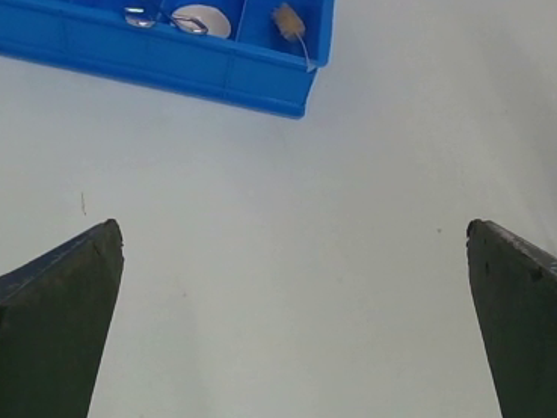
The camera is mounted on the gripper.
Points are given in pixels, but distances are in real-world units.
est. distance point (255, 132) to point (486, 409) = 33.3 centimeters
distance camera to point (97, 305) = 13.5 centimeters
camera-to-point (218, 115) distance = 60.4 centimeters
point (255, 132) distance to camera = 60.4 centimeters
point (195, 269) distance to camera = 51.1 centimeters
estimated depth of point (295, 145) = 60.4 centimeters
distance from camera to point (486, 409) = 49.5 centimeters
